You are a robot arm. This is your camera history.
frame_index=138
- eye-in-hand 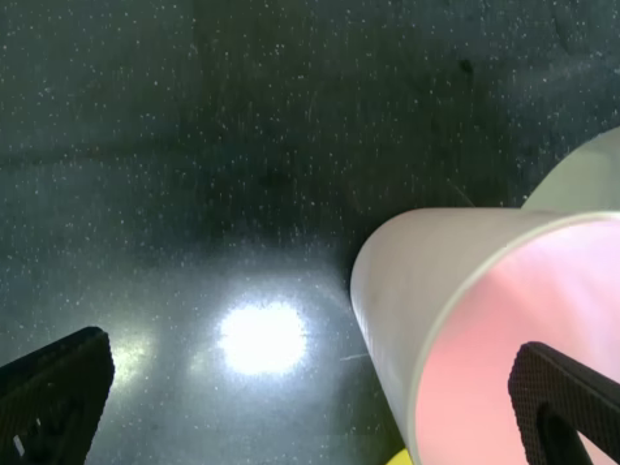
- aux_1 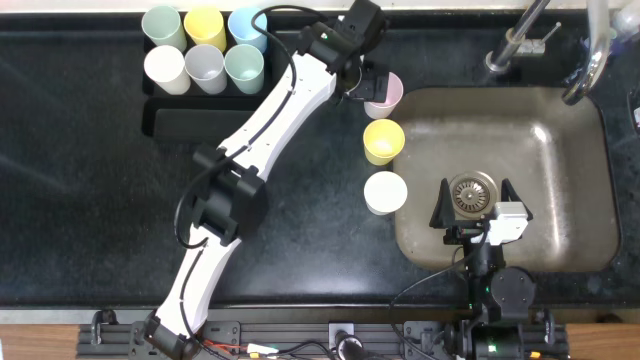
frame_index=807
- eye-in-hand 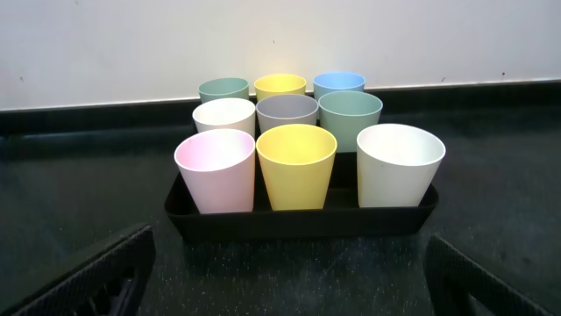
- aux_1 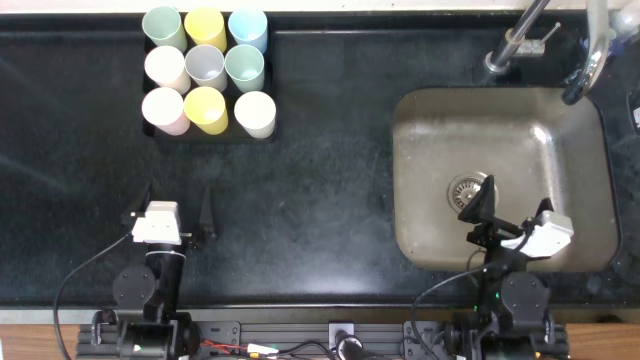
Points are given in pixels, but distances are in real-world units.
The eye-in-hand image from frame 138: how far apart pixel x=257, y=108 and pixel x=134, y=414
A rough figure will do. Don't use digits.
Five inches.
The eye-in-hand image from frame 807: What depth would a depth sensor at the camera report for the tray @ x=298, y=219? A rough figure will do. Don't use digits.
Eleven inches.
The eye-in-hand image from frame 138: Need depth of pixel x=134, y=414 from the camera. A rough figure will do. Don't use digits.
Six inches.
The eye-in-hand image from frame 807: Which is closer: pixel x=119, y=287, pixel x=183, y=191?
Pixel x=119, y=287.
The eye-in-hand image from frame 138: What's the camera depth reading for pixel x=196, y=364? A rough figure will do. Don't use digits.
Six inches.
